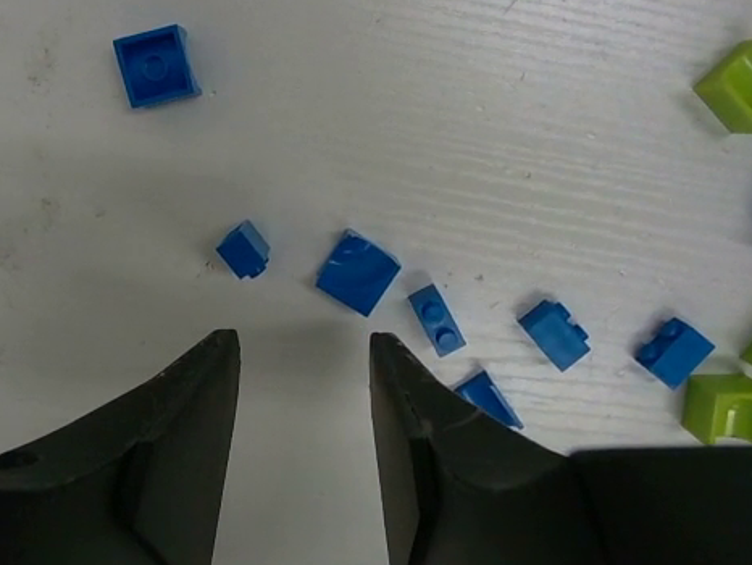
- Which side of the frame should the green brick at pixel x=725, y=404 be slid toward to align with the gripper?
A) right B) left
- B)
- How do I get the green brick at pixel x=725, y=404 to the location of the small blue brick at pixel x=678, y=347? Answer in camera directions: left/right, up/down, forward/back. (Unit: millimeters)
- 13 millimeters to the left, 15 millimeters up, 1 millimeter back
